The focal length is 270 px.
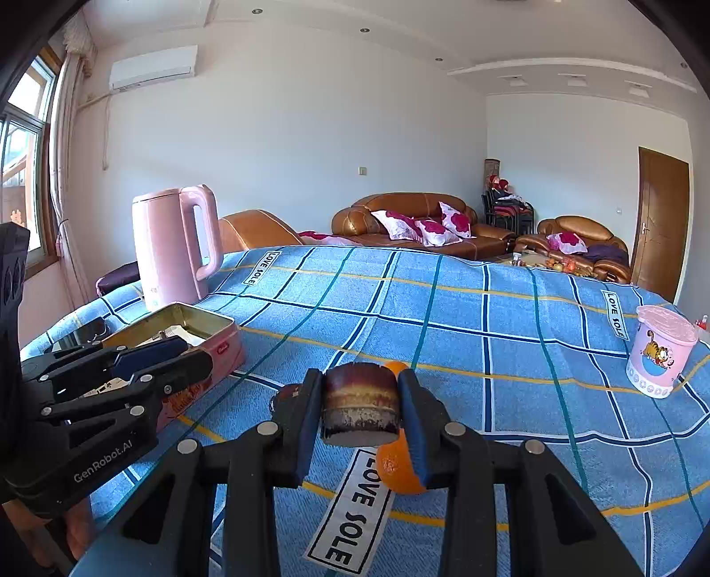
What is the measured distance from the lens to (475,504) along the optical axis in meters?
0.046

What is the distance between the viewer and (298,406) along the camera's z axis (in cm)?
9.0

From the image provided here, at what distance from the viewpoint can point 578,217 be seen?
8.515 ft

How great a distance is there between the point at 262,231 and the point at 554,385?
1.268 meters

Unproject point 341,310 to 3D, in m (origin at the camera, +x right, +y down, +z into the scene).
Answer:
(-0.024, 0.007, 0.374)

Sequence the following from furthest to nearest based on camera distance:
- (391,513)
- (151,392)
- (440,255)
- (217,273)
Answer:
(217,273) → (440,255) → (391,513) → (151,392)

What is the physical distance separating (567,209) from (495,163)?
1.417 meters

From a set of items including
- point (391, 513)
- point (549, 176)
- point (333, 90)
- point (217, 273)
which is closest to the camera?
point (391, 513)

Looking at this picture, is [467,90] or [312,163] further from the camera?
[467,90]

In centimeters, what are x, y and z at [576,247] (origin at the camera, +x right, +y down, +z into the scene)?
(249.4, -67.1, 233.1)

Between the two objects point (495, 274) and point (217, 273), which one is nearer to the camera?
point (495, 274)

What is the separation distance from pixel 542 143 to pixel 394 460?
179.92 inches

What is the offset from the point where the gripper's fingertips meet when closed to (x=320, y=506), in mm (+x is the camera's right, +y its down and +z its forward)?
(-25, 90, 7)

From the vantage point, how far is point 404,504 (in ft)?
0.448

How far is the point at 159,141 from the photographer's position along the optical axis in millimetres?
1476

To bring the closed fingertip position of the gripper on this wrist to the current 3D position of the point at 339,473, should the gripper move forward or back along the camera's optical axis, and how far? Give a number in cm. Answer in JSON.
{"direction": "forward", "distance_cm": 3.1}

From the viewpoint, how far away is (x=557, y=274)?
353mm

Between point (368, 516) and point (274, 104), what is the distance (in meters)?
2.754

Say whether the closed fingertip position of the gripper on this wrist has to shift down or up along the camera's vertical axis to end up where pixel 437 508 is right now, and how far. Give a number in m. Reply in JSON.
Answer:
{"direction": "down", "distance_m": 0.090}

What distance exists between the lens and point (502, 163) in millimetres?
3517

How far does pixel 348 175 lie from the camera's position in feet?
8.426

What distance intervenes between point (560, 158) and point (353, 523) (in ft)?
14.726

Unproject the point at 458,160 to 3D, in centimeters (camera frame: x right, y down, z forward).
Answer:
(144.6, -209.4, 334.4)

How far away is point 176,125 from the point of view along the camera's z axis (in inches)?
59.21

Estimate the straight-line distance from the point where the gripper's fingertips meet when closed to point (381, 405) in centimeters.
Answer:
2.9

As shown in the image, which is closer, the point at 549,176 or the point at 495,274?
the point at 495,274

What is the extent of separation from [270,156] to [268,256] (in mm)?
2093
